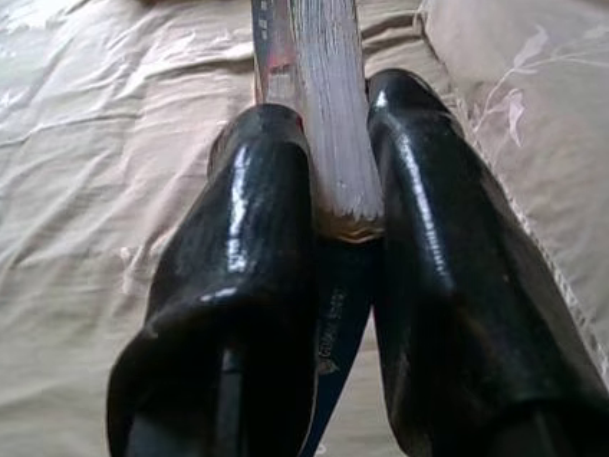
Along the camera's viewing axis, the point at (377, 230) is 7 centimeters out.
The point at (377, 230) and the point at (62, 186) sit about 66 centimeters from each other.
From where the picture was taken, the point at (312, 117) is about 9 centimeters away.
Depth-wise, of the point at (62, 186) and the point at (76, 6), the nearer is the point at (62, 186).
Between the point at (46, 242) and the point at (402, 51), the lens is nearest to the point at (46, 242).
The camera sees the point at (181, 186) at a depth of 63 centimeters.
